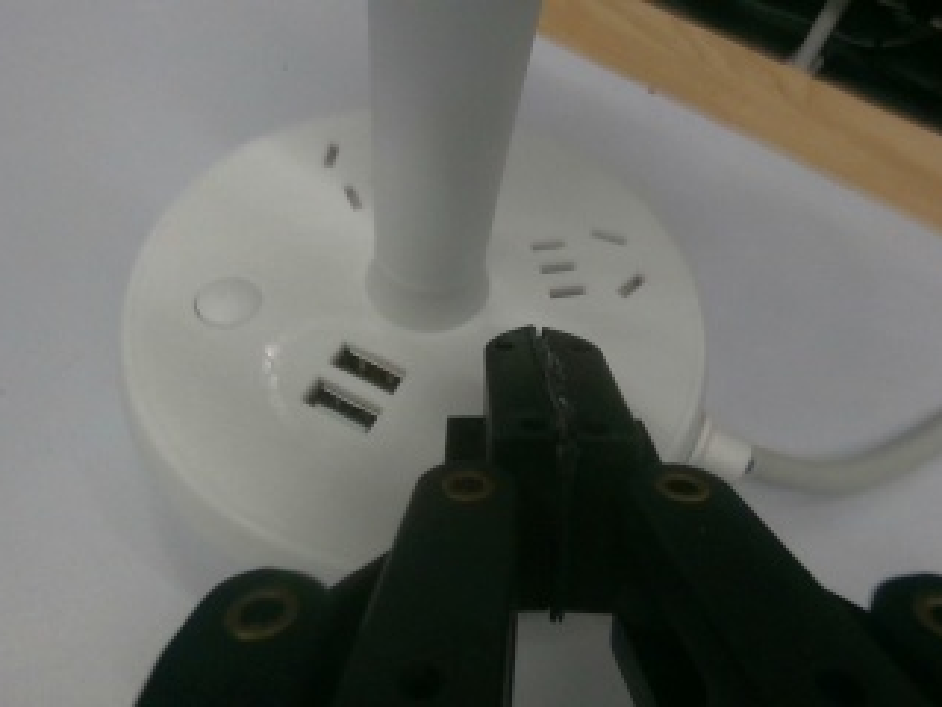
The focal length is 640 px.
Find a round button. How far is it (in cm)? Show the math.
Position in the image: (225, 301)
Opposite edges: (195, 301), (260, 301)
Span in pixels = 260 − 195 = 65 px
Real span ≈ 1.2 cm
Distance = focal length × real span ÷ span in pixels = 640 × 1.2 ÷ 65 = 11.8 cm
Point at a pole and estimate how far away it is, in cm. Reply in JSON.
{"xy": [445, 163], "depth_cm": 7.7}
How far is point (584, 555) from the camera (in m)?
0.076
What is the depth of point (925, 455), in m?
0.154
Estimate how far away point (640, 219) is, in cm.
14.7
